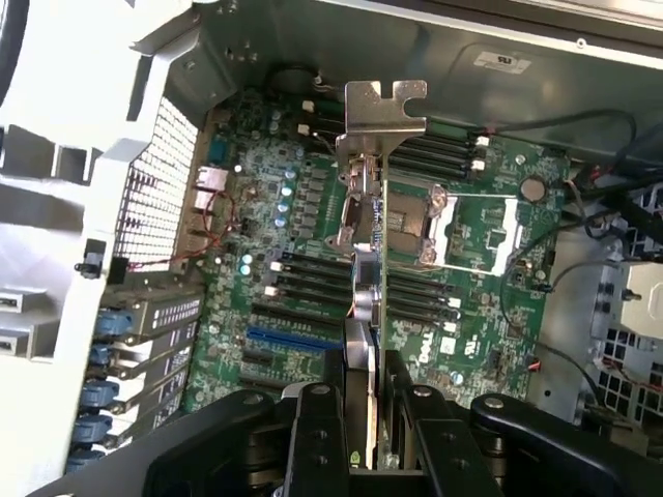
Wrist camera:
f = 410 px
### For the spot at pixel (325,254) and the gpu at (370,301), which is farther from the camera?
the spot at pixel (325,254)

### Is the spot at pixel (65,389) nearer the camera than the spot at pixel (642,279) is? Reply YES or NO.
YES

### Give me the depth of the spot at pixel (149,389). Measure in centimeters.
27.0 centimetres

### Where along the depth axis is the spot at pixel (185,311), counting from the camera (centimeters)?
30.4 centimetres

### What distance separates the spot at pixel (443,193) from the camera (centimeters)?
33.9 centimetres

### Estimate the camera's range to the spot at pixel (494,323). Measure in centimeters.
34.1 centimetres

